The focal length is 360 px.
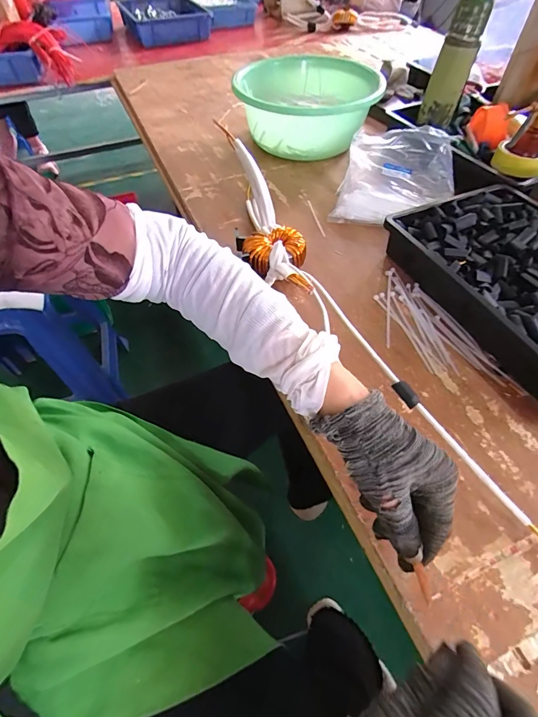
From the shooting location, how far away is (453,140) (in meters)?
0.676

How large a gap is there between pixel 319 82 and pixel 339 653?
1.175 meters

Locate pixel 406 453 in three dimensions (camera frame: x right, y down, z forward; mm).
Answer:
(93, 64, 241)

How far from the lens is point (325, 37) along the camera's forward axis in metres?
1.317

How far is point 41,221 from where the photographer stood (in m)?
0.232

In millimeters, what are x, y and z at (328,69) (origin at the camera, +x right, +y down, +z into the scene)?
(138, -666, 824)

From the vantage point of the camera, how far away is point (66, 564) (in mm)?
338

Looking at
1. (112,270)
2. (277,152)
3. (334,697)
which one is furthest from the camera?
(277,152)

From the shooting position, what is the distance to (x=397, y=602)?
31.6 cm

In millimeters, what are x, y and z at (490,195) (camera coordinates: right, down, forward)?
(358, -263, 577)

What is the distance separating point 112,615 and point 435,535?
345 mm

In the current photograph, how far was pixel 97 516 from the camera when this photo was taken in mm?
367

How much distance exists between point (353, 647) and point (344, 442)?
0.640m

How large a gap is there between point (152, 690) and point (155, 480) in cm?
21.1

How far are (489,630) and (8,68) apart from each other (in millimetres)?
1627

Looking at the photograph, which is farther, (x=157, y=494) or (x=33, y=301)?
(x=33, y=301)

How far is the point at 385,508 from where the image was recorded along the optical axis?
0.797 feet

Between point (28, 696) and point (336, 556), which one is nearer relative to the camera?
point (28, 696)

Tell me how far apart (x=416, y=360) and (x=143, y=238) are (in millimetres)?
355

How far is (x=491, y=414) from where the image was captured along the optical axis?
0.415m

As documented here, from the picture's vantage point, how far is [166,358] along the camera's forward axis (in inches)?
54.55

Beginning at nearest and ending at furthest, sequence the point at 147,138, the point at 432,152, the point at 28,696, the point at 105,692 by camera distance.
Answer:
the point at 28,696, the point at 105,692, the point at 432,152, the point at 147,138

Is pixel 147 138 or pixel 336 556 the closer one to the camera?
pixel 147 138
